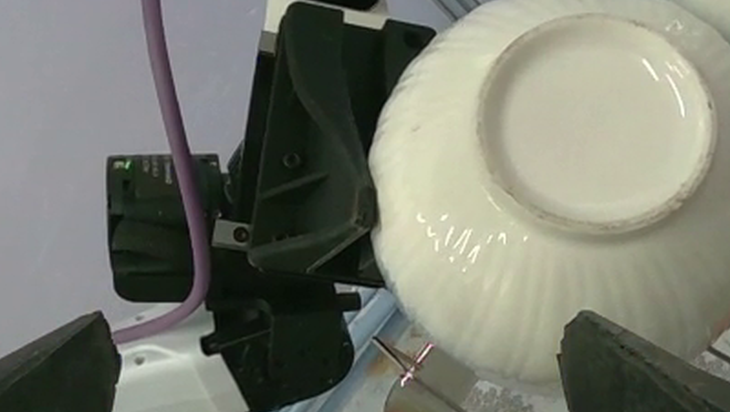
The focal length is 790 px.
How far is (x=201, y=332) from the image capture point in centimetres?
40.2

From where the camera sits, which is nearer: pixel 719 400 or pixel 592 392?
pixel 719 400

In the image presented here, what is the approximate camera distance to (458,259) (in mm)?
203

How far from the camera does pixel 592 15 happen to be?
208mm

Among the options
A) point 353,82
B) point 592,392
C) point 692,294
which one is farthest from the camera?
point 353,82

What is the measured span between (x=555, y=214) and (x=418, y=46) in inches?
5.33

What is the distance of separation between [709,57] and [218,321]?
0.272 meters

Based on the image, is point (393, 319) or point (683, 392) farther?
point (393, 319)

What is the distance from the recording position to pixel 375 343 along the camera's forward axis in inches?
33.76

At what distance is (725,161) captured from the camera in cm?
19.2

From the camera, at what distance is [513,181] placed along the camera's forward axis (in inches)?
7.70

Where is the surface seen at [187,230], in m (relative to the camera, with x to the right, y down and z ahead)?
(-0.081, 0.011, 0.358)

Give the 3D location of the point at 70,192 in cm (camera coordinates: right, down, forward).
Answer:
(-31.0, -1.4, 82.0)

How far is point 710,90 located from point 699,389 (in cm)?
11.7

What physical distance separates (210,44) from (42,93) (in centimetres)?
19.2

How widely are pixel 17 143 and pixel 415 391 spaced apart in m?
0.659

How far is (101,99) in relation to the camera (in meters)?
0.825

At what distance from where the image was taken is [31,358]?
11.1 centimetres

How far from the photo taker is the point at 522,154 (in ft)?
0.649

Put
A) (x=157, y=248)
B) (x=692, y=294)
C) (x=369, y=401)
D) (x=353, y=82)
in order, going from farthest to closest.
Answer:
(x=369, y=401)
(x=157, y=248)
(x=353, y=82)
(x=692, y=294)

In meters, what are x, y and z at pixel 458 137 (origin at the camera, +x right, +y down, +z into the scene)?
(0.024, -0.018, 0.205)

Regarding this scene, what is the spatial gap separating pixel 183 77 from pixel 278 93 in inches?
24.14

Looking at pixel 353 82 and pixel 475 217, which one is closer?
pixel 475 217
